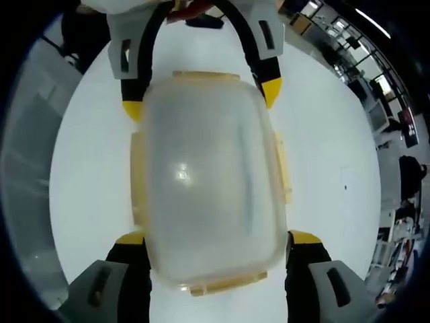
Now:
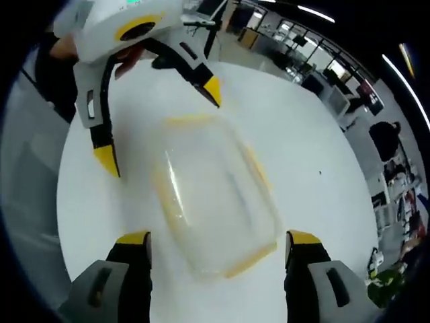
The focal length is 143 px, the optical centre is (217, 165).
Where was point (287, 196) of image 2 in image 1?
[303, 206]
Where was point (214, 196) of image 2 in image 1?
[215, 183]
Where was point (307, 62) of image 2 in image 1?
[356, 66]
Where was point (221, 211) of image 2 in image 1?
[218, 204]
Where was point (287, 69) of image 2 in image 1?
[335, 67]
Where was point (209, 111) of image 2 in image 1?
[239, 77]
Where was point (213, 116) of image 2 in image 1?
[243, 84]
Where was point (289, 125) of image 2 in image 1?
[329, 122]
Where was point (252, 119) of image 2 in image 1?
[290, 101]
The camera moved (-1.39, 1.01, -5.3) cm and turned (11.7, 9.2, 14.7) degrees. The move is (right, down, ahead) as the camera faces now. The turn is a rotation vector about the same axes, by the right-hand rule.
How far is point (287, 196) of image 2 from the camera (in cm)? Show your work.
Same point in image 1: (303, 206)
Lens distortion: too large to triangulate
Estimated depth ≈ 24.8 cm
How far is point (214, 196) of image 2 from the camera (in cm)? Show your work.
Same point in image 1: (215, 183)
Lens distortion: small
Without the rotation = (215, 183) rotated by (-11.7, -9.2, -14.7) degrees = (200, 217)
Shift in y = 217 − 196 = 21 px
Pixels from centre = 217 − 165 = 52 px
Depth = (focal length × move down − pixels from centre × move ahead) / shift = (143 × 1.01 − 52 × (-5.3)) / 21 = (144.43 − (-275.6)) / 21 = 420.03 / 21 = 20.0 cm
